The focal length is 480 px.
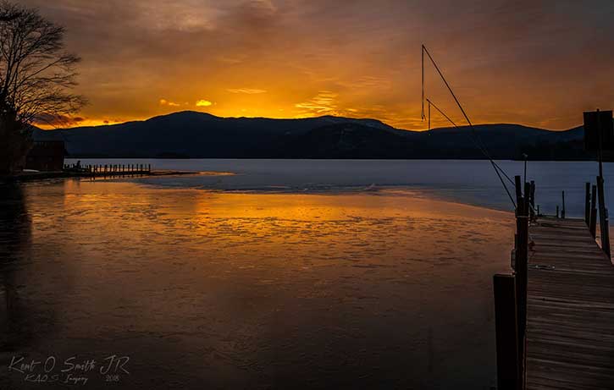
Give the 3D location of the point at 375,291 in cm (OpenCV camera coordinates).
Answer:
(210, 296, 1456)

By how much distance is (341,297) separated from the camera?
13914 millimetres

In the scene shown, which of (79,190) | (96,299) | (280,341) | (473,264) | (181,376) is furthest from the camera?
(79,190)

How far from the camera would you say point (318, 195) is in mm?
58219

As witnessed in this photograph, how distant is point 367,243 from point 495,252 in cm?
584

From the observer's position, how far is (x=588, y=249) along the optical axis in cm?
1655

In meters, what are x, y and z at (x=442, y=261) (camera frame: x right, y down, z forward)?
(5.41, 2.67, 19.00)

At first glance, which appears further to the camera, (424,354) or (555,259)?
(555,259)

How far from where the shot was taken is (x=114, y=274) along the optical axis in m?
16.1

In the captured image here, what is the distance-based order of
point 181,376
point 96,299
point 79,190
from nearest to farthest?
point 181,376
point 96,299
point 79,190

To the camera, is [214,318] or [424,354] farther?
[214,318]

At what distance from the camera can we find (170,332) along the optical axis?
1097 centimetres

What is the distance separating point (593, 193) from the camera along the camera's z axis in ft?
84.8

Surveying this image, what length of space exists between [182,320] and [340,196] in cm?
4671

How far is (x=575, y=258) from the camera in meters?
15.0

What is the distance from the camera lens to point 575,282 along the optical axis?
1175 centimetres

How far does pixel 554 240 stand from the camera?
18.8 metres

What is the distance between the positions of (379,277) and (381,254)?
4351mm

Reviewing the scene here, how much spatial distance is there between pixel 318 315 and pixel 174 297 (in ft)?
14.1

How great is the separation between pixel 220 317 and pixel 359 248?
10.9 m

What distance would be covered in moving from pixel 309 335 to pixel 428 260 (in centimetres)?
955

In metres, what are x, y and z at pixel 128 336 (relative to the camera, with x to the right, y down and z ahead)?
(-3.98, 3.15, 10.60)
